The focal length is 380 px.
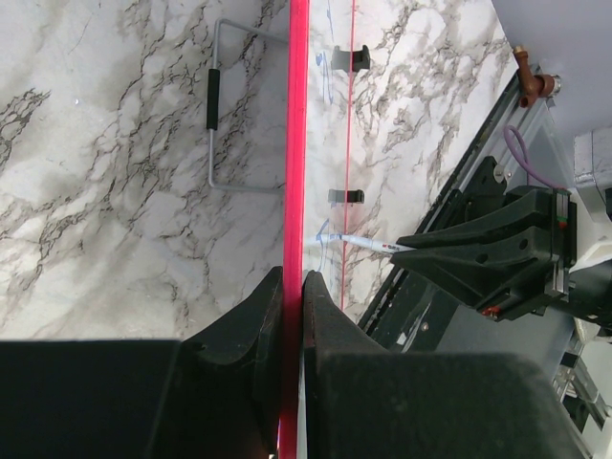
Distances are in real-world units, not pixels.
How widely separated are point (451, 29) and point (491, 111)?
14.6cm

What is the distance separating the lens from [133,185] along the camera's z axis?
307 millimetres

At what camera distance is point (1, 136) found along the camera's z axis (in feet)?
0.845

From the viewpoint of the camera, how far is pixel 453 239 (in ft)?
0.968

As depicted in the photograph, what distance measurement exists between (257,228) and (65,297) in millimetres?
171

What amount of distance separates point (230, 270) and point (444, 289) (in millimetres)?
195

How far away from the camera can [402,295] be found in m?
0.499

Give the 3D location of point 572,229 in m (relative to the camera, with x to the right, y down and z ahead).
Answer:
(0.170, -0.003, 0.239)

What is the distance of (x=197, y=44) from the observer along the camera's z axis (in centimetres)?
32.6

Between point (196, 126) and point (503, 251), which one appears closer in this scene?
point (503, 251)

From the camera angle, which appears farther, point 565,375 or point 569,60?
point 565,375

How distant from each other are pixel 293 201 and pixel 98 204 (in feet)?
0.788

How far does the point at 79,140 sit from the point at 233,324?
0.872 ft

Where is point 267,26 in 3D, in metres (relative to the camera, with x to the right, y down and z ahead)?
(-0.040, -0.202, 0.362)

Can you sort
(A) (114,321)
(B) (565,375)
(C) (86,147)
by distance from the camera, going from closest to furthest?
1. (C) (86,147)
2. (A) (114,321)
3. (B) (565,375)

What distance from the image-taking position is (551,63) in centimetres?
62.4

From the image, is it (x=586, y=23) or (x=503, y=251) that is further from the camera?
(x=586, y=23)

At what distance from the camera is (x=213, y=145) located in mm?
341

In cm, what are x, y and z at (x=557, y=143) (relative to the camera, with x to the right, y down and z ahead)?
(47.0, -17.1, 70.1)

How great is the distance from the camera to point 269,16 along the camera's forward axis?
1.189 ft

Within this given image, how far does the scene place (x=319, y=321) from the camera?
0.092 metres

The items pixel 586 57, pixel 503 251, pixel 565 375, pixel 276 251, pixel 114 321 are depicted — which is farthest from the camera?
pixel 565 375

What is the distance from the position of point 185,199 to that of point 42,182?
0.343 feet
